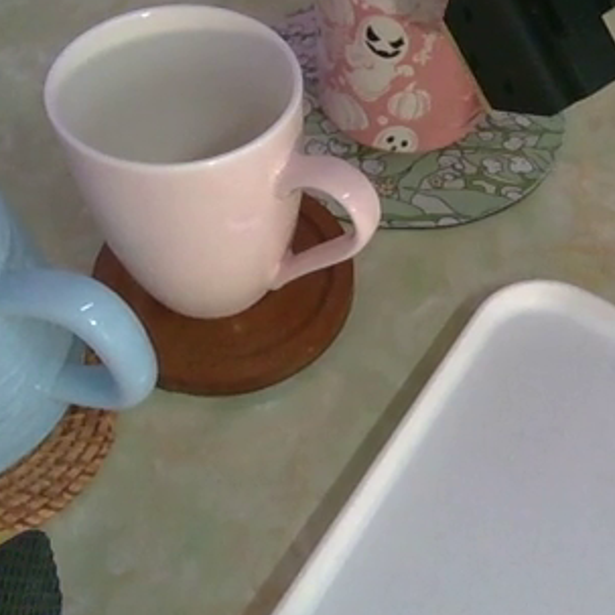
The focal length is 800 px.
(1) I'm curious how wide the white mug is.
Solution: 0.079 m.
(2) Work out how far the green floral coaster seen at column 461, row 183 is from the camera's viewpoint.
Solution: 0.392 m.
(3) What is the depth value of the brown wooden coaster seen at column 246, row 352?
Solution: 0.318 m.
